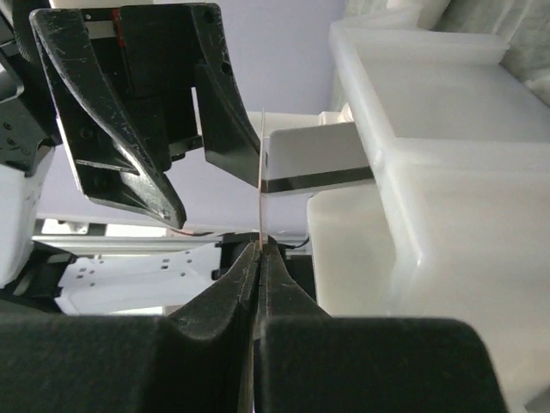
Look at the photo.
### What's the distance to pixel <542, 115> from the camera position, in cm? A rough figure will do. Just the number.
14

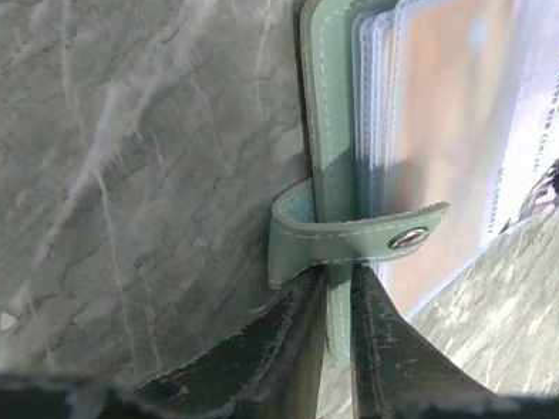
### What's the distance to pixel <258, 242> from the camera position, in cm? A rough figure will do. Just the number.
13

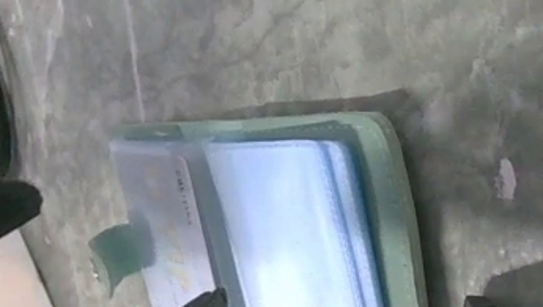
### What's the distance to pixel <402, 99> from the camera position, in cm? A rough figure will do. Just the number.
15

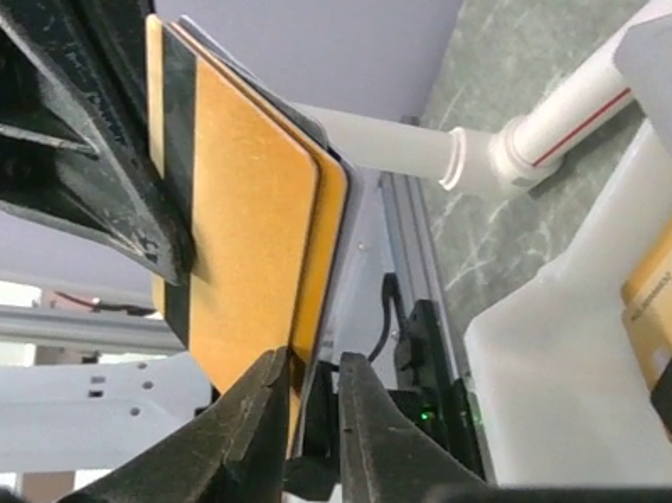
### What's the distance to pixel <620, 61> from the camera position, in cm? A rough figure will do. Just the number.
18

